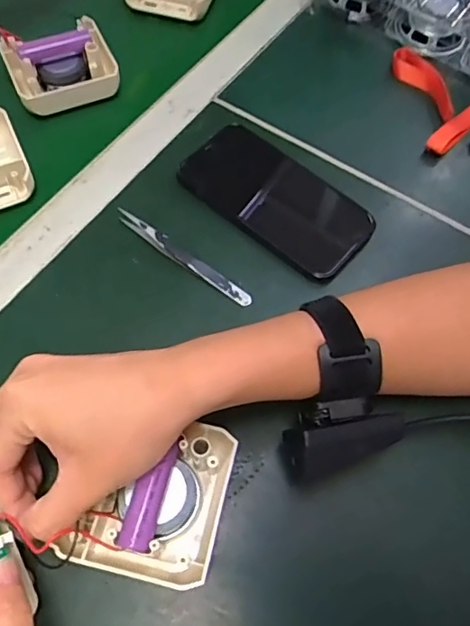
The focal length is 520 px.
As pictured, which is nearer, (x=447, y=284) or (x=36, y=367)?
(x=36, y=367)

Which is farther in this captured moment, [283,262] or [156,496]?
[283,262]

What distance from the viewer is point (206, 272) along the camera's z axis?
0.397m

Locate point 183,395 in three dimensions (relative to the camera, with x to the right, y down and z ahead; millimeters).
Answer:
(-26, 42, 265)

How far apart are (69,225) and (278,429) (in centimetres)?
23.1

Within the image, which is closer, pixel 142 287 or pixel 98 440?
pixel 98 440

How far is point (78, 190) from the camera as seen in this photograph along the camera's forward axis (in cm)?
43.8

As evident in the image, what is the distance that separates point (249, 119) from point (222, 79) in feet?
0.176

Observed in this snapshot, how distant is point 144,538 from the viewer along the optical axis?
28.5 centimetres

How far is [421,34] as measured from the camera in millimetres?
516

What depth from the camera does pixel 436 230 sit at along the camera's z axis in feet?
1.441

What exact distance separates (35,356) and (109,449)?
7.1 centimetres

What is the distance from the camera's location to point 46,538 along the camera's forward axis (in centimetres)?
26.9

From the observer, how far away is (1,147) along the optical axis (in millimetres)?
459

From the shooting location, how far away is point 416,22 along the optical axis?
1.712ft

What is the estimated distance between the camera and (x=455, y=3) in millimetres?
507

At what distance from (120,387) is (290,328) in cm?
9.7

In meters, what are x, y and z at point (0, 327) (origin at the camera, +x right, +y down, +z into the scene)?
(-0.170, 0.011, 0.381)

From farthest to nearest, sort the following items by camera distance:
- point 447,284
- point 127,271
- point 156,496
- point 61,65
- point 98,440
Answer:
point 61,65, point 127,271, point 447,284, point 156,496, point 98,440

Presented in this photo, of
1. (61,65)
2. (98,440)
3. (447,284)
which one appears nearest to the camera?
(98,440)

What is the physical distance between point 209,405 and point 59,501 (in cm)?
9.0

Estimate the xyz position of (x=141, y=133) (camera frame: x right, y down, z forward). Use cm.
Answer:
(-8.4, -16.1, 46.4)

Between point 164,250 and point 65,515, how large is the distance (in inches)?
8.04
